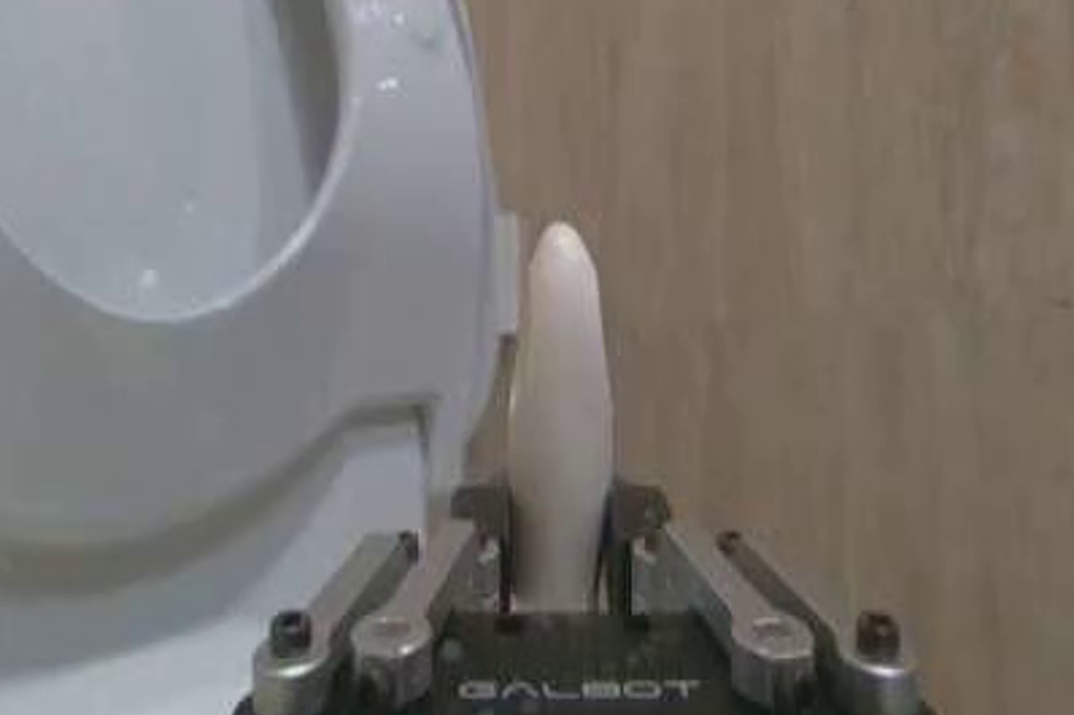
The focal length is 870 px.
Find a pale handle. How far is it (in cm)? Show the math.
Position in the image: (559, 414)
Edge pixels: (508, 416), (613, 416)
Size in pixels = 613 − 508 = 105 px
Actual size ≈ 2.4 cm
Depth = focal length × actual size ÷ size in pixels = 870 × 2.4 ÷ 105 = 19.9 cm
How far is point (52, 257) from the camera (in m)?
0.361
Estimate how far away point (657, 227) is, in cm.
76.7
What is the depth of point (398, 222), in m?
0.447
